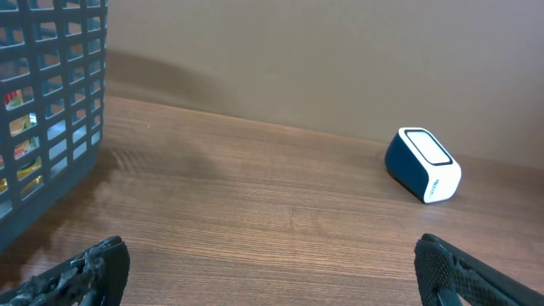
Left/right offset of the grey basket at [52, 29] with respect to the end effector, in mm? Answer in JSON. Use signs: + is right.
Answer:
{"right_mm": -197}
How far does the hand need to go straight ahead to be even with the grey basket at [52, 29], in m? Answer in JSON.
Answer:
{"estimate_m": 0.196}
